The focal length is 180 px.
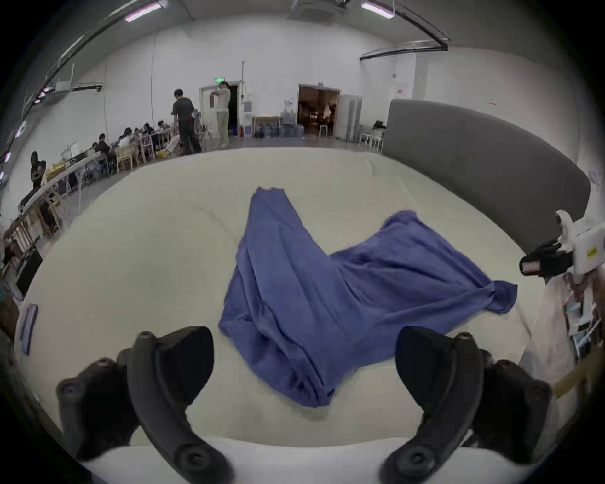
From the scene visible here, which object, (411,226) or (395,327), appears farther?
(411,226)

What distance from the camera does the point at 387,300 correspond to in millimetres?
238

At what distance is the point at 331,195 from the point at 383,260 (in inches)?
11.44

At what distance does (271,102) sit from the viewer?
5.048 meters

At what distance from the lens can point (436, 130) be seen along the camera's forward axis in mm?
737

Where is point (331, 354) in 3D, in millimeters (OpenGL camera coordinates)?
(33, -125, -175)

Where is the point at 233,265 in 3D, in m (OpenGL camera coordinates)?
(-0.116, -0.038, -0.282)

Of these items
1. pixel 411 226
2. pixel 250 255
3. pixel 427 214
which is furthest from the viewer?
pixel 427 214

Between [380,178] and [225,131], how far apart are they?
413.8 centimetres

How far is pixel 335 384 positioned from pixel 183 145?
472.4 centimetres

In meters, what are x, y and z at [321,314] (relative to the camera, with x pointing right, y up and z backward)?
(0.023, -0.090, -0.210)

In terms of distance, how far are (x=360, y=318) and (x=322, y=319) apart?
50mm

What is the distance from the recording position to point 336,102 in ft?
18.176

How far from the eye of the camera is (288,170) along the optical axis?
2.245 ft

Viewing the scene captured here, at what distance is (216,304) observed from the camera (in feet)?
0.729

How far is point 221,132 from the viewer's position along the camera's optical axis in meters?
3.380

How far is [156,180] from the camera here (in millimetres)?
642

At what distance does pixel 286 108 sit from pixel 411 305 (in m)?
7.152

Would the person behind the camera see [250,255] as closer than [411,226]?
Yes

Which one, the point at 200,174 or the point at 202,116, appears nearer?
the point at 200,174

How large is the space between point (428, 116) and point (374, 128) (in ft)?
17.118

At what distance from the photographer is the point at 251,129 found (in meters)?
5.330

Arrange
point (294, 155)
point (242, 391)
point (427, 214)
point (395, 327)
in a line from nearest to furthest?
point (242, 391) < point (395, 327) < point (427, 214) < point (294, 155)
